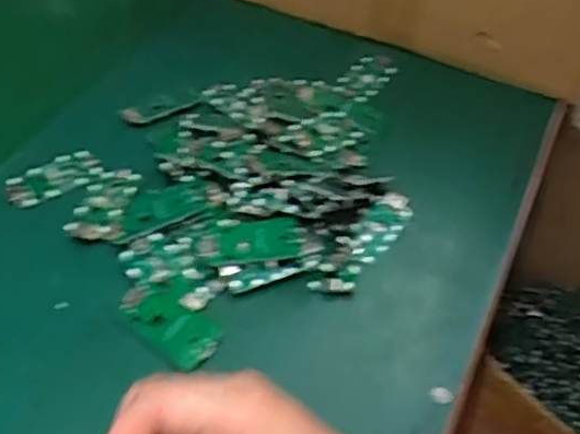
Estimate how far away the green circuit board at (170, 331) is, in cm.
42.0
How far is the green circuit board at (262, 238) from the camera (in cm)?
45.3
